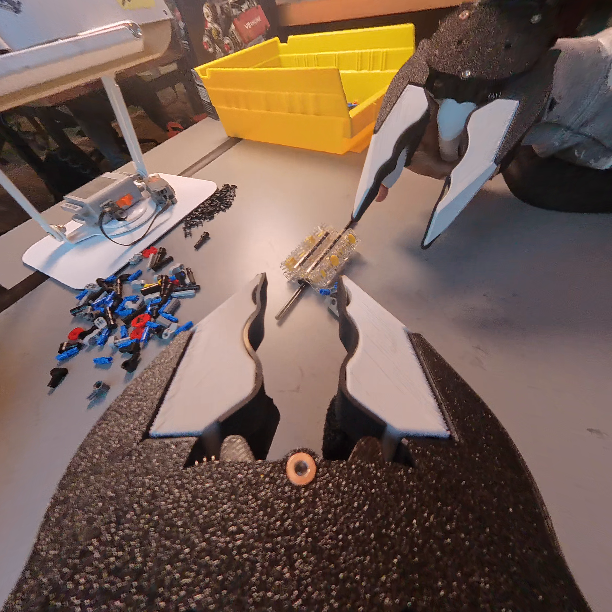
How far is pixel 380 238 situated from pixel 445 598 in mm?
260

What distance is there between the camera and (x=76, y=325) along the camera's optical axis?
0.25 metres

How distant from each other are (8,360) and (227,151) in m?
0.42

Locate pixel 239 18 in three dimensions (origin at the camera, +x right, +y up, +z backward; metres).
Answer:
(-0.126, 0.547, -0.488)

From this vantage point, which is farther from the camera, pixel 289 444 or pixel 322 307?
pixel 322 307

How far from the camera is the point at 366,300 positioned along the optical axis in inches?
4.43

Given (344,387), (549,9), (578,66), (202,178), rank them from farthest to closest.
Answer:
(202,178) → (578,66) → (549,9) → (344,387)

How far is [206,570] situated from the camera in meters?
0.04

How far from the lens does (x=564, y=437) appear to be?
14.4 centimetres

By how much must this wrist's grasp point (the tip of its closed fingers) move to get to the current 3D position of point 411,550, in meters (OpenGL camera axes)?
(0.017, -0.054, 0.111)

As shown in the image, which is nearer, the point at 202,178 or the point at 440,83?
the point at 440,83

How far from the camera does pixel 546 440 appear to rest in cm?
14.4

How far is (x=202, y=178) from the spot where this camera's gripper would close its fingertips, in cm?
35.4

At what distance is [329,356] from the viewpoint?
0.634 feet

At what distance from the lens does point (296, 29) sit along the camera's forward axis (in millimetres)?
553

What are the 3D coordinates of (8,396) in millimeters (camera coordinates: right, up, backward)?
(-241, -73, -208)

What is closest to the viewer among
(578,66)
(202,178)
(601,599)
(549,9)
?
(601,599)

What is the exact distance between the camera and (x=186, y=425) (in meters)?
0.06

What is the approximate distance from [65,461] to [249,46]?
0.72 metres

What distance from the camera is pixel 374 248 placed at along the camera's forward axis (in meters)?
0.26

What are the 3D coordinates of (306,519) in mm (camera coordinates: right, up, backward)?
(0, -38, -45)

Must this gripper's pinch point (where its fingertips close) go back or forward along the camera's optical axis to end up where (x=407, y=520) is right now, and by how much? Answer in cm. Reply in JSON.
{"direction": "back", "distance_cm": 10.8}

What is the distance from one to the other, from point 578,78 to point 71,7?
427 millimetres

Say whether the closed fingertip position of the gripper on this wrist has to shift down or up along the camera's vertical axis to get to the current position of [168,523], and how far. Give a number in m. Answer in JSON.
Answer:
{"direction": "down", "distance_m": 0.052}

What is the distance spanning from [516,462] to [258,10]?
0.76 m

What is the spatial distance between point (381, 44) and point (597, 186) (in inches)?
15.33

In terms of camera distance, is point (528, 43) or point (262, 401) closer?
point (262, 401)
